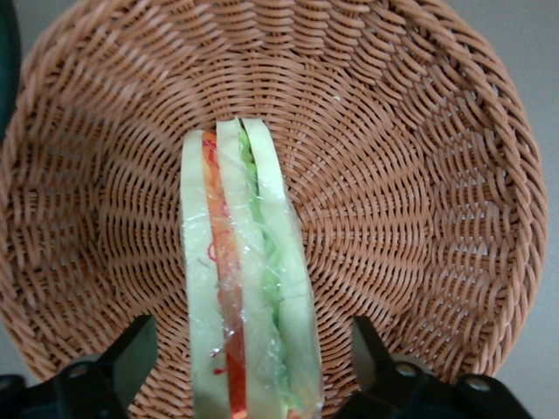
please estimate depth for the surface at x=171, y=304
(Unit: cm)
Close to 22.7 centimetres.
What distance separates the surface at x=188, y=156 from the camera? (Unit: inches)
The camera is 6.8 inches from the surface at x=188, y=156.
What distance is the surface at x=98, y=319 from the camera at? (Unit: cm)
The camera is 21.4 centimetres from the surface at x=98, y=319.
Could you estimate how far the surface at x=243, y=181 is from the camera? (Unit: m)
Approximately 0.163 metres.
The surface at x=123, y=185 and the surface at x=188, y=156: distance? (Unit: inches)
Around 2.6 inches.
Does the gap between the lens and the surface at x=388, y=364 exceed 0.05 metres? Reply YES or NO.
YES
